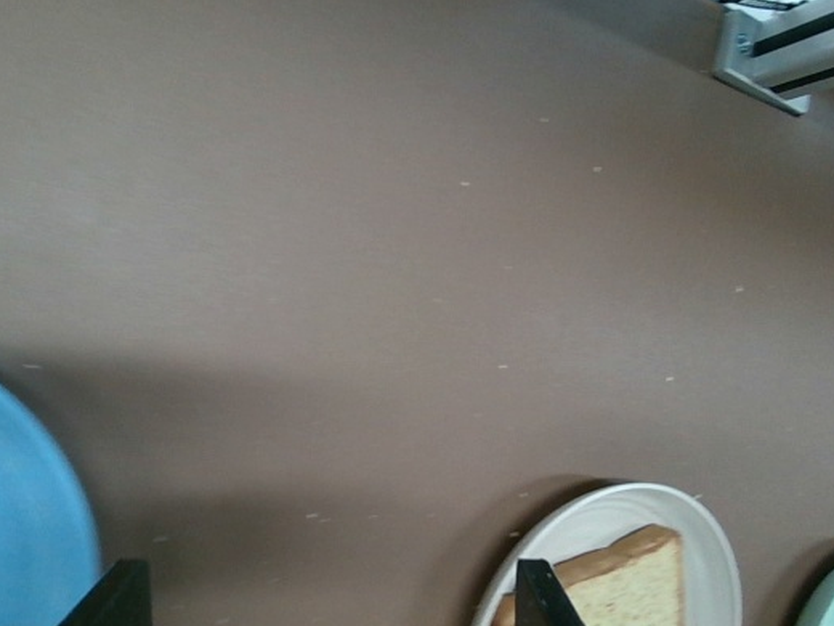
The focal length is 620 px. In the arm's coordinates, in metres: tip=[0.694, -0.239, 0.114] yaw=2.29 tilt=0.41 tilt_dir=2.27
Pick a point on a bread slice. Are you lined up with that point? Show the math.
Bread slice: at (623, 586)
Going straight down, the gripper lands at: (242, 454)
Offset right in the image ~ 0.204 m
Offset up in the image ~ -0.098 m
Image right, in the arm's axes = (cos(yaw), sin(yaw)) = (cos(2.29), sin(2.29)) = (-0.659, 0.752)
Image up, in the arm's axes = (-sin(yaw), cos(yaw)) = (-0.752, -0.659)
Move = offset right * image right + offset up * image up = 0.204 * (-0.659, 0.752) + (-0.098) * (-0.752, -0.659) = (-0.061, 0.218) m
Goal = tip + move = (0.694, -0.239) + (-0.061, 0.218) = (0.633, -0.021) m
Distance to move = sqrt((-0.061)**2 + 0.218**2) = 0.226 m
Lined up (within 0.02 m)? 0.226 >= 0.02, so no
